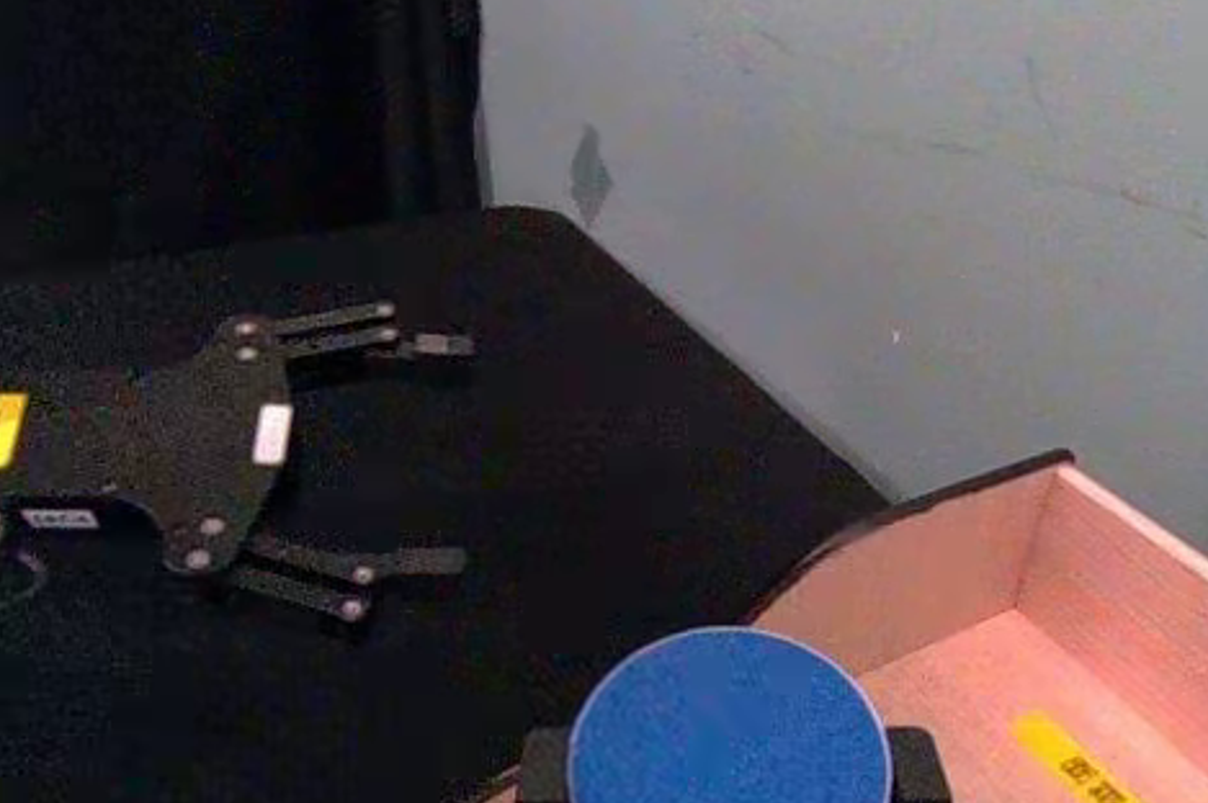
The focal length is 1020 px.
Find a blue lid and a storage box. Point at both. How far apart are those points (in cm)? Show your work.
Blue lid: at (730, 768), depth ≈ 14.7 cm
Storage box: at (1119, 703), depth ≈ 28.2 cm
Gap across the image ≈ 11.8 cm
Depth gap = 28.2 − 14.7 = 13.5 cm
Distance = √(gap across the image² + depth gap²) = √(11.8² + 13.5²) = 17.9 cm
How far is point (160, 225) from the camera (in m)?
0.798
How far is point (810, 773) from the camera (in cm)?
14.6
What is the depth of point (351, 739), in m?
0.365
